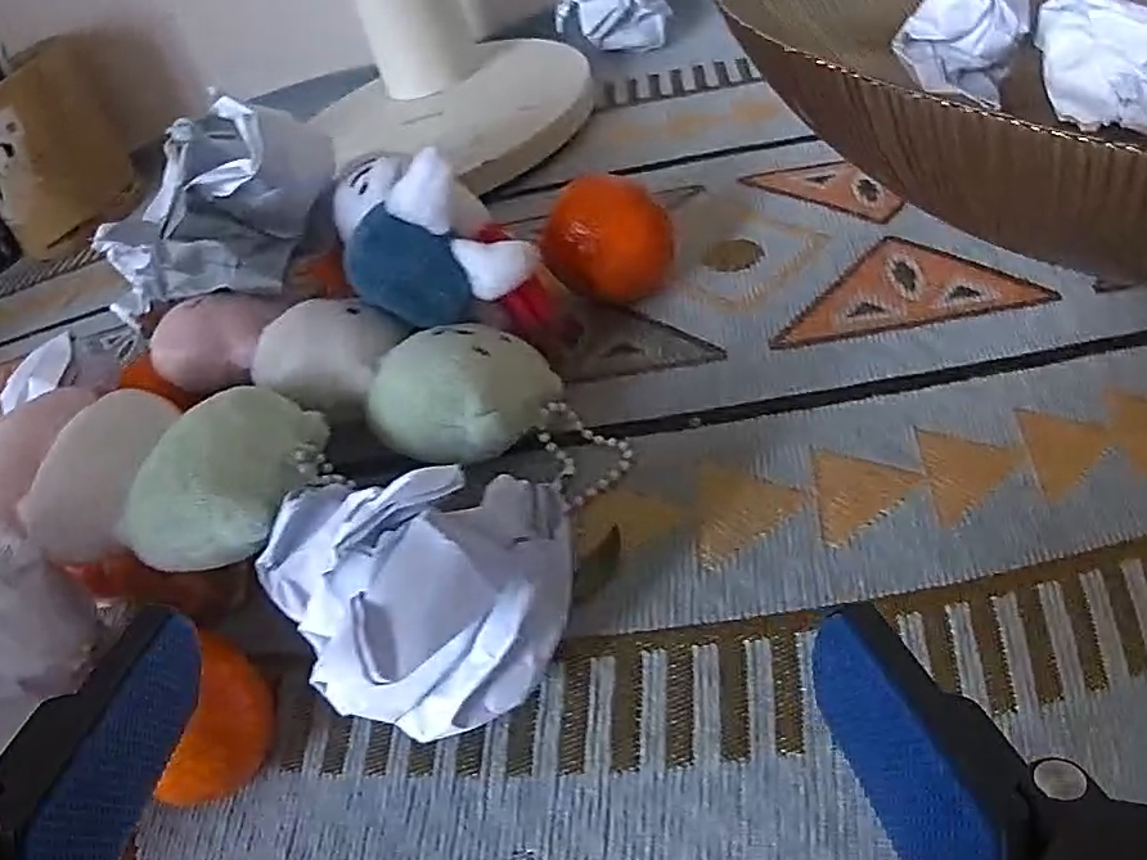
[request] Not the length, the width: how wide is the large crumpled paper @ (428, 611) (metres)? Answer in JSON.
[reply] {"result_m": 0.053}
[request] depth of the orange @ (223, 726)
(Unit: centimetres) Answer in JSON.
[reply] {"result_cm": 14.6}
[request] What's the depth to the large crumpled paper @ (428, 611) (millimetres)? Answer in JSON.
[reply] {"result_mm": 131}
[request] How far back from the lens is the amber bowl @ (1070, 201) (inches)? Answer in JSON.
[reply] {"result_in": 5.1}
